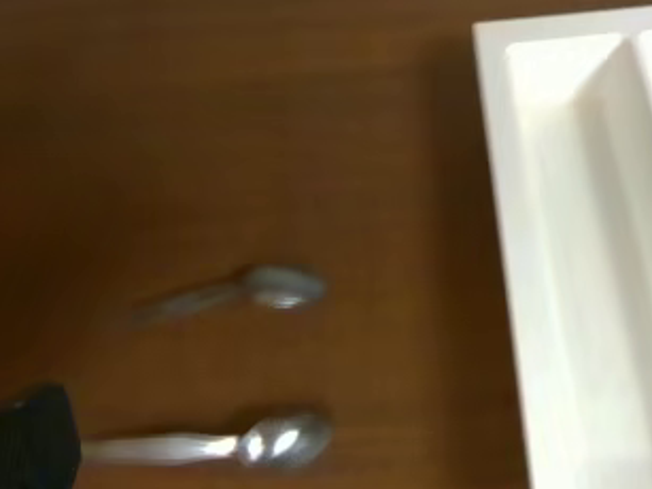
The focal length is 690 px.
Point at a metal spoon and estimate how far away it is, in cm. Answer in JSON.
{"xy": [283, 288], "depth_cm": 39.0}
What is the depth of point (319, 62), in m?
0.485
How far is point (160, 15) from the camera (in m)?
0.528
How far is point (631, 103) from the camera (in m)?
0.405
